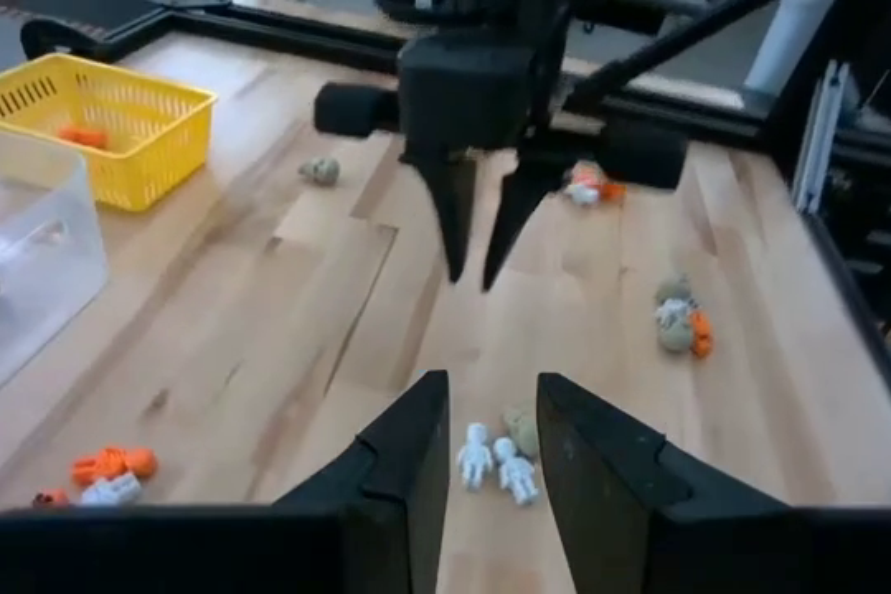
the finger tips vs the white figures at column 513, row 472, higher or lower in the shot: higher
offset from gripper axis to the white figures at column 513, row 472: 0.9 in to the right, then 4.8 in down
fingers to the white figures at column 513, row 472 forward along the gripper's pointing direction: 5.2 in
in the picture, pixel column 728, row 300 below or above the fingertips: above
